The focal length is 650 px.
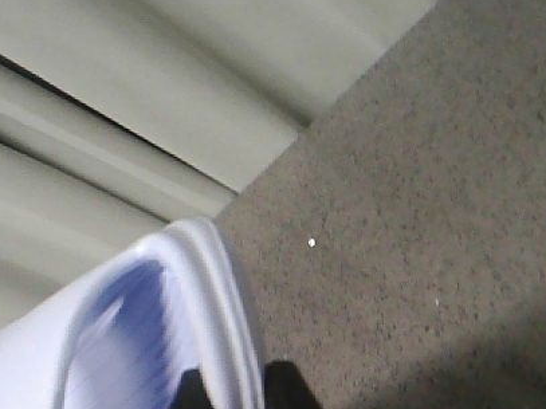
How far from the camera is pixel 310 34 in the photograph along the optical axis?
0.57m

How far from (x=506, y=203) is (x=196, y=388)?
313mm

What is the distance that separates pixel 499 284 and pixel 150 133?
1.153ft

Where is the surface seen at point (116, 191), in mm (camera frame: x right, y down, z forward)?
(-159, -14, 658)

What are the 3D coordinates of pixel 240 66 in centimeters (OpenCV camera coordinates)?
(-2.9, -12.3, 59.2)

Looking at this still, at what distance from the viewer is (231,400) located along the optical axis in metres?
0.10

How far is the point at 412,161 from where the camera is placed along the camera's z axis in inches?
18.23

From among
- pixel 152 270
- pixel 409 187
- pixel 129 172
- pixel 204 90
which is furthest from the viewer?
pixel 129 172

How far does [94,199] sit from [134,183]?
0.156 feet

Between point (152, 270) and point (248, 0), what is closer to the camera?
point (152, 270)

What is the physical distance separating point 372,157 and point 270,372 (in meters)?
0.41

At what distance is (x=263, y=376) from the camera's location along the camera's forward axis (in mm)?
107

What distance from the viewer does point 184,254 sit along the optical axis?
12.7cm

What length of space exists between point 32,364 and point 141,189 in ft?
1.66

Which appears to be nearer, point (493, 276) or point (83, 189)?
point (493, 276)

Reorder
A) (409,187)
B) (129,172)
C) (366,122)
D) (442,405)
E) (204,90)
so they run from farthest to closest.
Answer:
(129,172) → (204,90) → (366,122) → (409,187) → (442,405)

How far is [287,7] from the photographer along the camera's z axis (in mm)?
553

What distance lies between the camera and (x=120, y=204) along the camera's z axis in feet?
2.19

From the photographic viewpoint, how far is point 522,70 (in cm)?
42.3

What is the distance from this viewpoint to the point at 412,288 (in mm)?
403

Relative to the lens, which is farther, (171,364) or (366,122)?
(366,122)

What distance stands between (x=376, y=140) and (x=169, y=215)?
258 millimetres

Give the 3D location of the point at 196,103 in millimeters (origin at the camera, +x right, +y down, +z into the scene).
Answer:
(-68, -89, 585)
